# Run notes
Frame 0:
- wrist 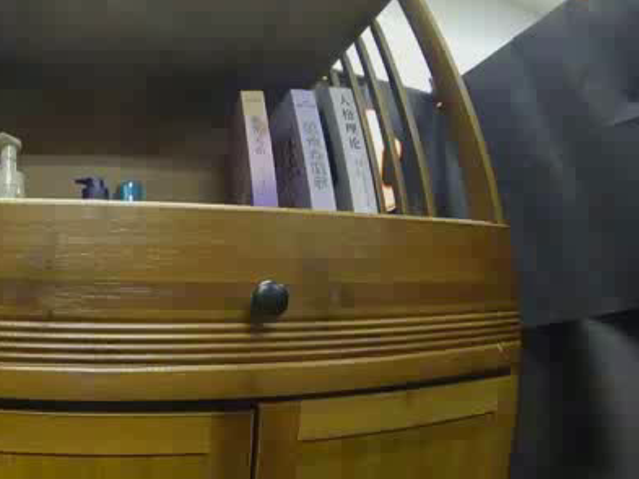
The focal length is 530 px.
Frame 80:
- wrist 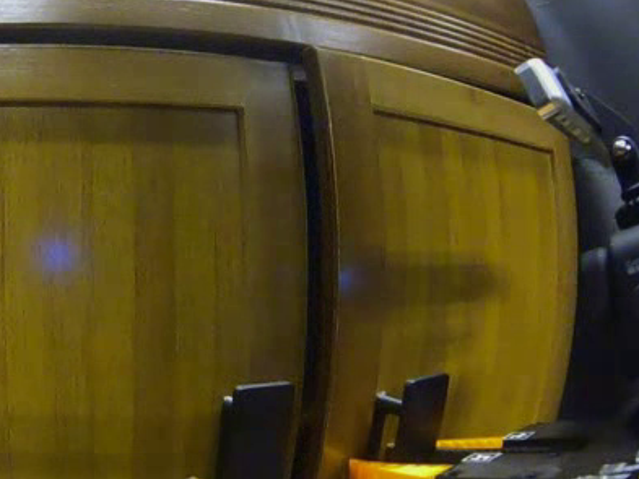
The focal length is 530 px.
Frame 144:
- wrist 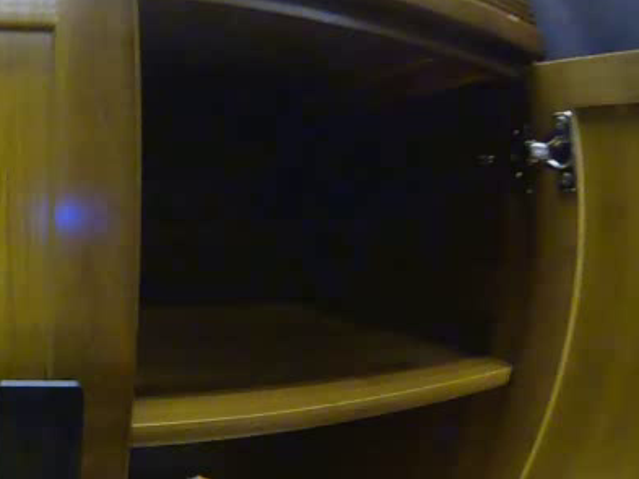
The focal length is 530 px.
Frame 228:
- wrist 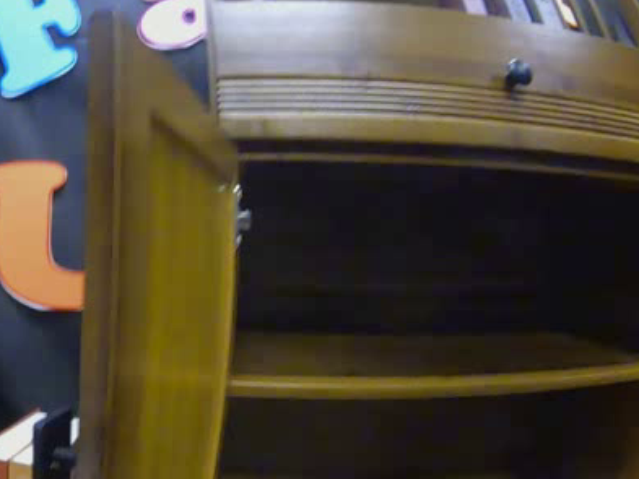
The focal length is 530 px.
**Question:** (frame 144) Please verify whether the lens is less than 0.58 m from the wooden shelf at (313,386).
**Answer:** yes

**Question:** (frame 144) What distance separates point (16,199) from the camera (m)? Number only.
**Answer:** 0.155

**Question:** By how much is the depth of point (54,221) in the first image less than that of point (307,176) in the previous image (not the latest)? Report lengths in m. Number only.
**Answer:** 0.262

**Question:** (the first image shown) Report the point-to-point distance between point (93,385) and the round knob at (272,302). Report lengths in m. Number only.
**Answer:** 0.126

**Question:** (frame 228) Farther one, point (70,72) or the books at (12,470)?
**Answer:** point (70,72)

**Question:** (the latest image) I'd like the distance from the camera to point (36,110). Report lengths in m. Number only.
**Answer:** 0.814

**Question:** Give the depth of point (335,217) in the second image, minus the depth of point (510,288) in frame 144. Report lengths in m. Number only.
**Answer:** -0.084

